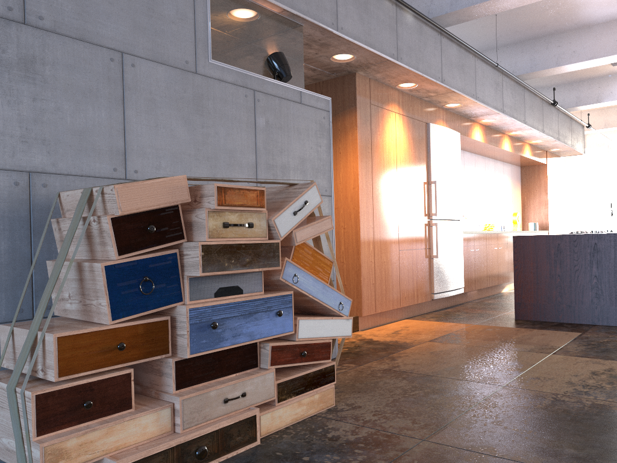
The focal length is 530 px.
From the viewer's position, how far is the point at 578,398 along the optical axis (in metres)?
3.12

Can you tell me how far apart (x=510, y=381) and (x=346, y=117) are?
3265 mm

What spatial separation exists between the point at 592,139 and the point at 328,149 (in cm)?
1381

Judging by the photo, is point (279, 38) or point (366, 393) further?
point (279, 38)

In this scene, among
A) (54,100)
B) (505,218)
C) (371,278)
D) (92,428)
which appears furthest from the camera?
(505,218)

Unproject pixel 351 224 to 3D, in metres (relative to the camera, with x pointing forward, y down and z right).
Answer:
(5.65, -0.20, 0.22)

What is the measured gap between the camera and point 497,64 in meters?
7.24

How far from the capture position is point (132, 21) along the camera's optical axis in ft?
9.74

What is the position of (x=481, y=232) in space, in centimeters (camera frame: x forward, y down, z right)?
(823, -17, 232)

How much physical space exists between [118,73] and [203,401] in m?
1.80

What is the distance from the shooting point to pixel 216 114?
3431 millimetres

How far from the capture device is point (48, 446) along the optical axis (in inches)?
73.2

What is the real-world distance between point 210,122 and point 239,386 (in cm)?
172

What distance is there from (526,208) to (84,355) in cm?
1079

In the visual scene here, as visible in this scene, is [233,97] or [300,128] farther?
[300,128]

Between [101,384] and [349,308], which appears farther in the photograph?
[349,308]

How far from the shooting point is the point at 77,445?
6.36 feet

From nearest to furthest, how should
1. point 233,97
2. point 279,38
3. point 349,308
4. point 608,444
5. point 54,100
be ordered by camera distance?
point 608,444 < point 54,100 < point 349,308 < point 233,97 < point 279,38

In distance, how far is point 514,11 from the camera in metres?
7.15

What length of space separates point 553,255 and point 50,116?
16.7 feet

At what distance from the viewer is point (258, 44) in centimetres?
390

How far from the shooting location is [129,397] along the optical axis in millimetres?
2166

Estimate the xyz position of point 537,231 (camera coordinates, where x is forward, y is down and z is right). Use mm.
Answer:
(10554, -237, 4085)
